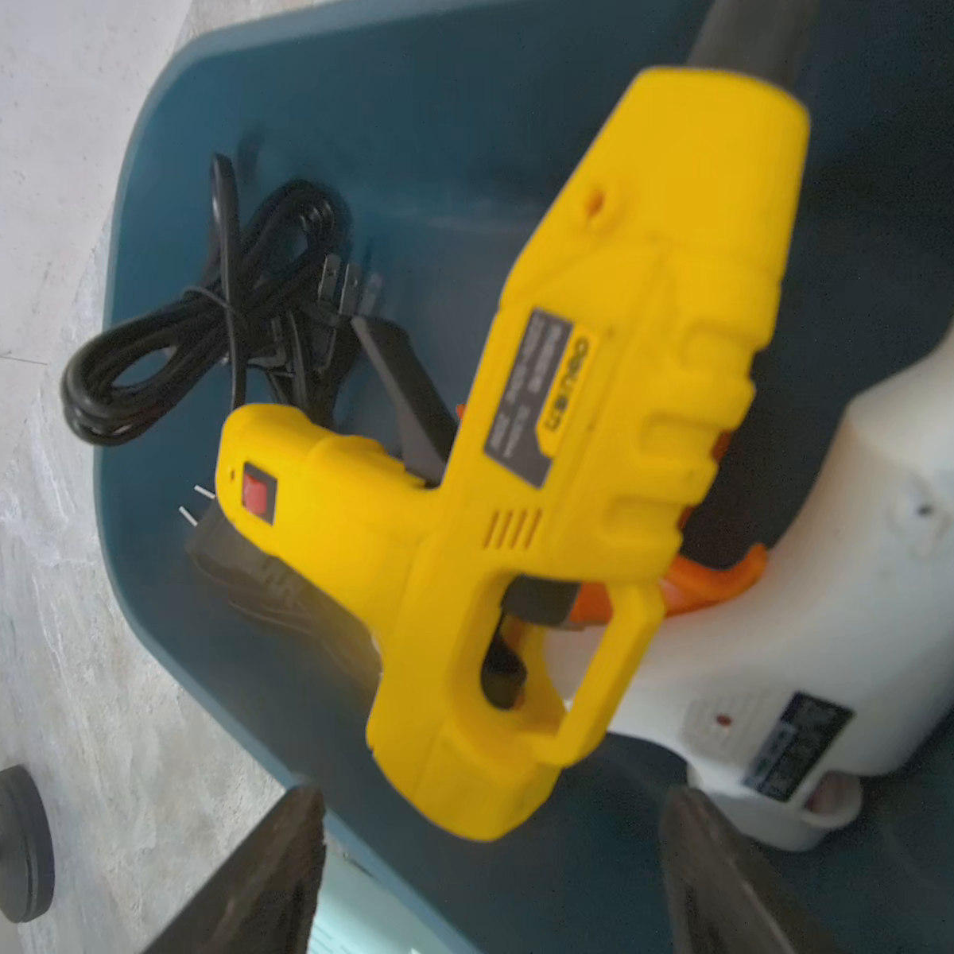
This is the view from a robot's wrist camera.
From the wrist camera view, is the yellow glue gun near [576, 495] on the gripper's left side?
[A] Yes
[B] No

B

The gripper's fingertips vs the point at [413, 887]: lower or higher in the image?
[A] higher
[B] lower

A

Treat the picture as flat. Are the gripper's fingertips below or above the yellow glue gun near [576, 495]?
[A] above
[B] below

B

